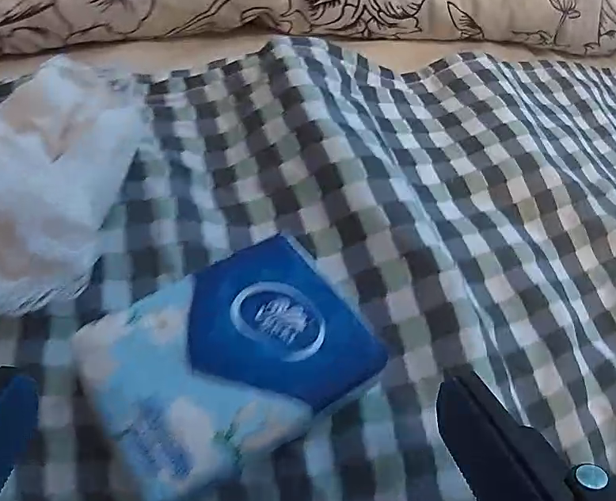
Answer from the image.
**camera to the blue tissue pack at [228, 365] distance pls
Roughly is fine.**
11 cm

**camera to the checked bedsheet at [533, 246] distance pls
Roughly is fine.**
19 cm

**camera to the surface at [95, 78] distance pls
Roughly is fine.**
16 cm

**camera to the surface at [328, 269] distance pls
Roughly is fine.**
16 cm

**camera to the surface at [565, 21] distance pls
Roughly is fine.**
26 cm

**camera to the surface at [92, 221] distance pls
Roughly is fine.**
13 cm

